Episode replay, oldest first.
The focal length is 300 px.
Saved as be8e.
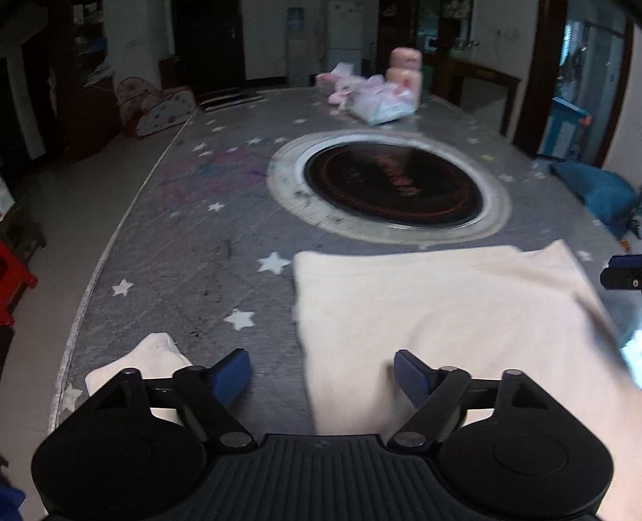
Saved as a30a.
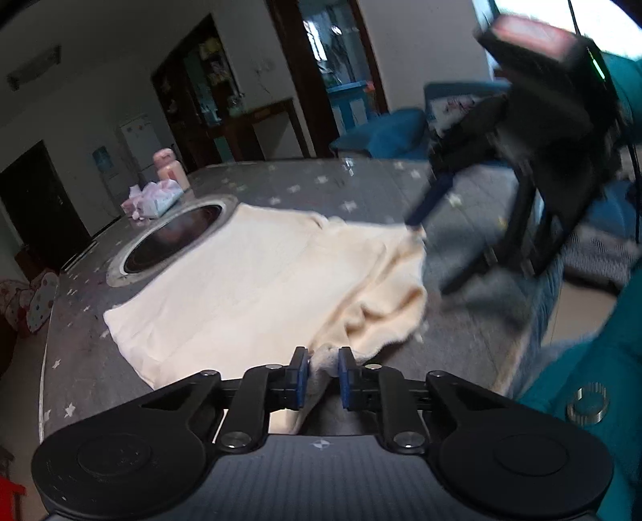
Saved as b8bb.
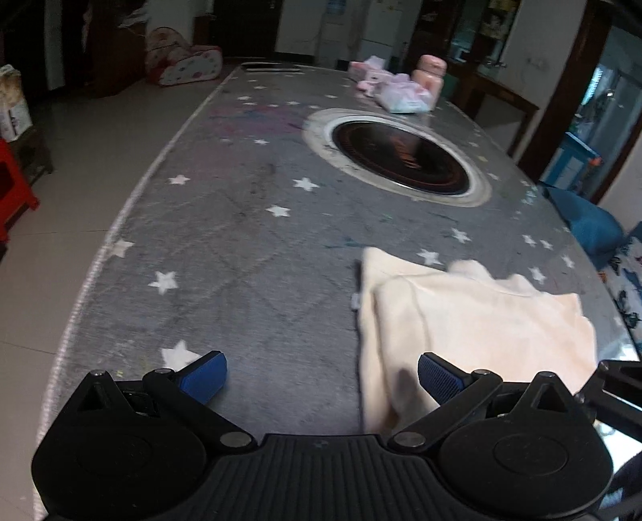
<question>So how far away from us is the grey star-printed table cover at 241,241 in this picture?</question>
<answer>Roughly 0.250 m.</answer>
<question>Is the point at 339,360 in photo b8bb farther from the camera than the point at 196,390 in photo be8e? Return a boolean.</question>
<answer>True</answer>
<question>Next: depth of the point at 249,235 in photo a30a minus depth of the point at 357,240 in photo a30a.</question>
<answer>Roughly 0.107 m.</answer>
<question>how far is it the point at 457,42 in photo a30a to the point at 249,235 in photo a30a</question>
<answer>Roughly 1.885 m.</answer>
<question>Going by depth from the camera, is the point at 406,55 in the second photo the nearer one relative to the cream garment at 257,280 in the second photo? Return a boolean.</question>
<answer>False</answer>
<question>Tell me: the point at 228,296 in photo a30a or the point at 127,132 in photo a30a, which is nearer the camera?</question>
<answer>The point at 228,296 in photo a30a.</answer>
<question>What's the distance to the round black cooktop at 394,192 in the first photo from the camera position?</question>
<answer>Roughly 0.334 m.</answer>
